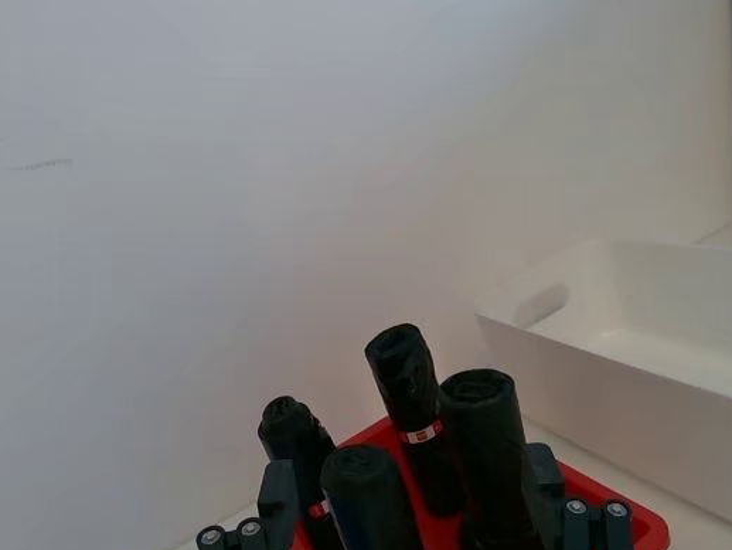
How far does the surface at (380,245) lie from the point of view of this shot? I need it in centimetres.
55.9 centimeters
How far does the surface at (728,115) lie from the point of view of this shot? I need it in centimetres.
76.7 centimeters
How far does the surface at (507,525) lie from the point of view of this shot? I need it in centimetres.
32.8 centimeters
How far does the surface at (397,23) lie from the point of view of this shot? I need it in centimetres.
52.8 centimeters
How far does the surface at (660,319) lie from the point of view of this shot? I need it in centimetres.
56.7 centimeters
How far does the surface at (337,87) lie from the point of view of this shot? I need it in centimetres.
51.3 centimeters
